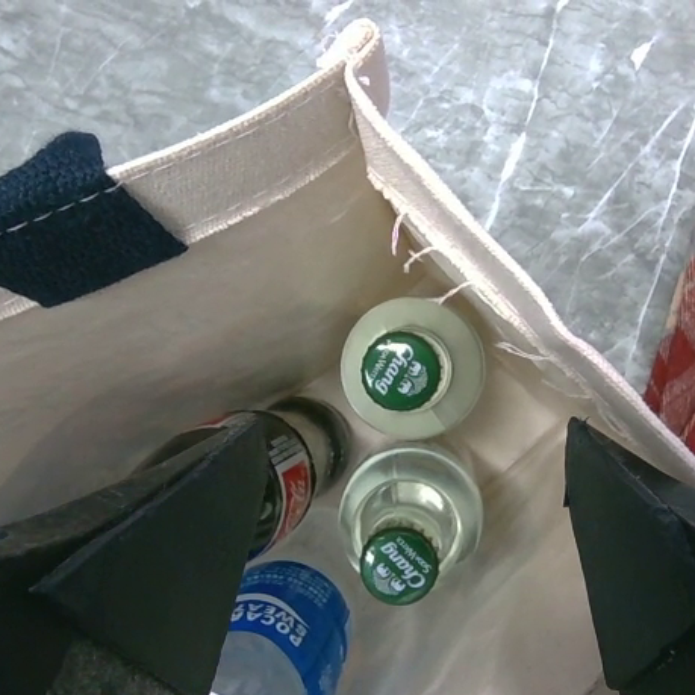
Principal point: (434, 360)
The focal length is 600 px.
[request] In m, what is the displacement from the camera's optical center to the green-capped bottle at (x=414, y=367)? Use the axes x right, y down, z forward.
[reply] -0.007, 0.002, 0.199
